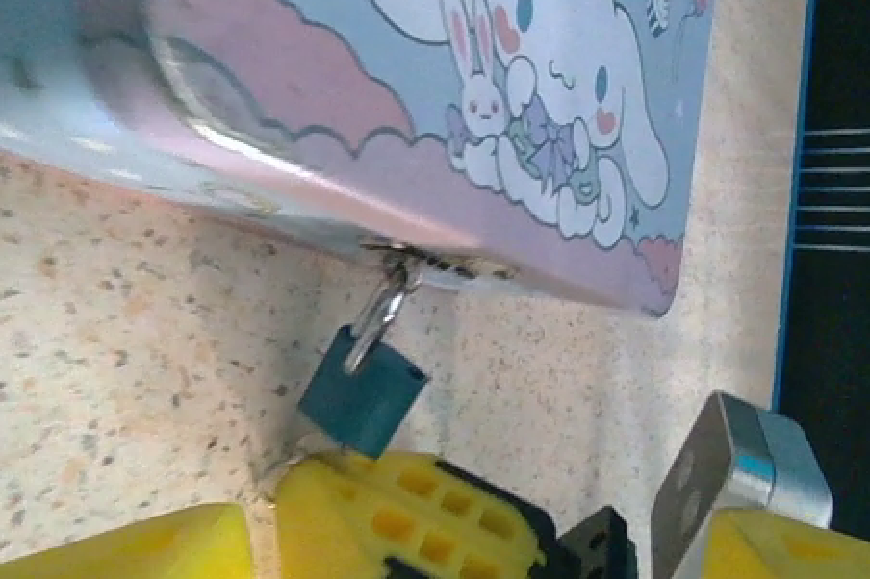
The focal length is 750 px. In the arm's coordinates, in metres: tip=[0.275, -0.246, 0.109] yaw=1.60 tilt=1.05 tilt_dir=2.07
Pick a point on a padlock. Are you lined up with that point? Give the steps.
Padlock: pixel (364, 397)
Going straight down, the gripper lands at: (61, 424)
Error right in the image ≈ 0.056 m
Error up in the image ≈ -0.001 m
Image right, in the arm's axes = (cos(yaw), sin(yaw)) = (cos(1.60), sin(1.60)) = (-0.029, 1.000)
Image up, in the arm's axes = (-sin(yaw), cos(yaw)) = (-1.000, -0.029)
Move = error right × image right + error up × image up = 0.056 × (-0.029, 1.000) + (-0.001) × (-1.000, -0.029) = (-0.001, 0.056) m
Target = tip + move = (0.275, -0.246) + (-0.001, 0.056) = (0.274, -0.190) m
Distance to move = √((-0.001)² + 0.056²) = 0.056 m
Lined up (within 0.02 m)? 0.056 ≥ 0.02, so no
